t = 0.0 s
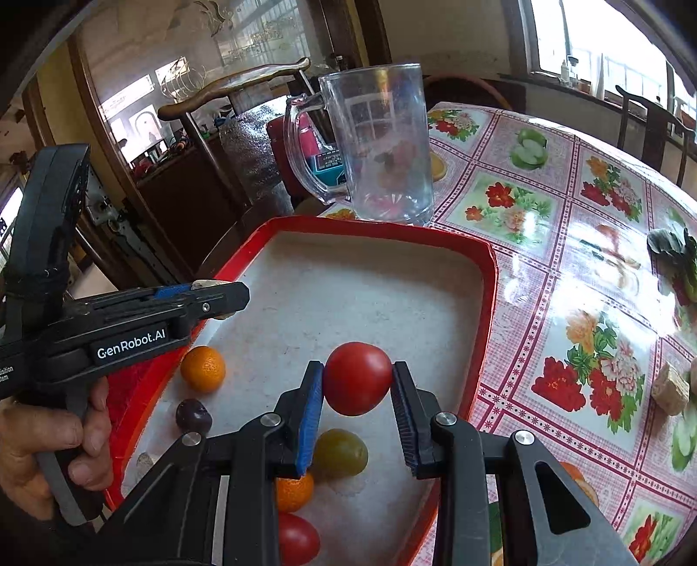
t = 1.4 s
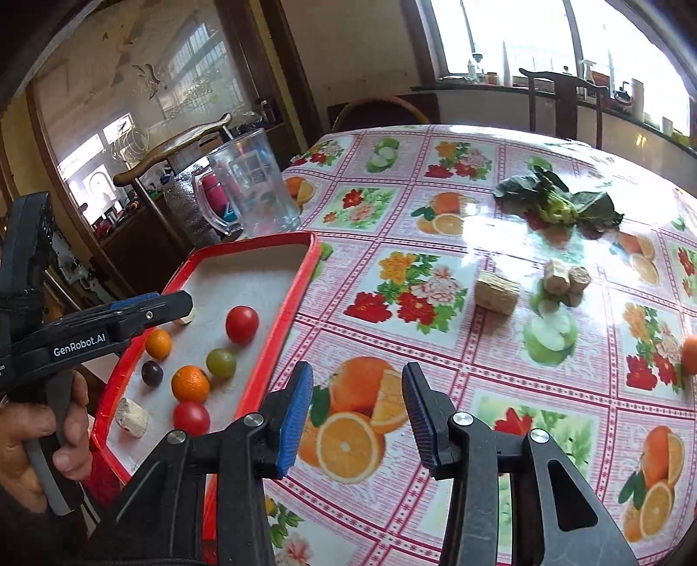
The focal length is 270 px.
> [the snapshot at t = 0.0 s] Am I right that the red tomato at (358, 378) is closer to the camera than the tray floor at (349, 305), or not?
yep
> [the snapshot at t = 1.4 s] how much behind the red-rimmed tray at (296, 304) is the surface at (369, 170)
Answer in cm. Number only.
14.9
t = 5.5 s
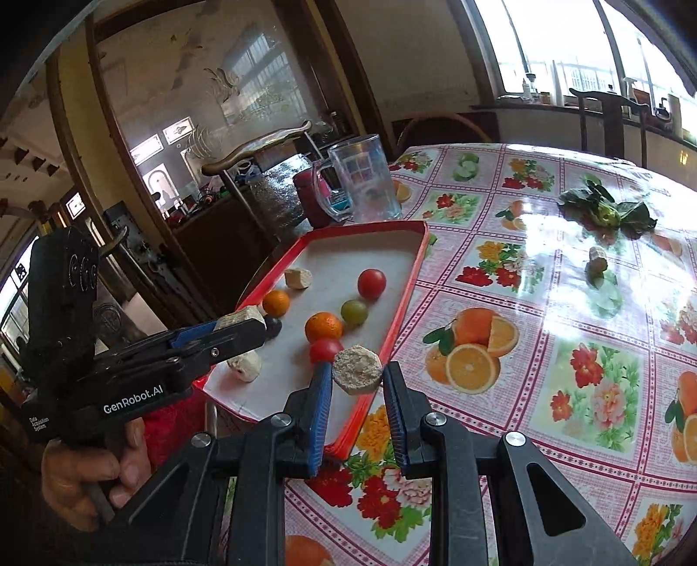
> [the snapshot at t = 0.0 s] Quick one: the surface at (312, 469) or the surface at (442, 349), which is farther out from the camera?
surface at (442, 349)
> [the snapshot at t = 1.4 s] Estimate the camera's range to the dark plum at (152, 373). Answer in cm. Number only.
21.1
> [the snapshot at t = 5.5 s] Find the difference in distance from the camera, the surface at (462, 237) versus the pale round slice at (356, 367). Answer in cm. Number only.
21.7
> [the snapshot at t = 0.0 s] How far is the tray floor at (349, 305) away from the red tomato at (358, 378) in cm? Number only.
9.1
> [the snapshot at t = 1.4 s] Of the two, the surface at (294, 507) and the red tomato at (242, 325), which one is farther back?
red tomato at (242, 325)
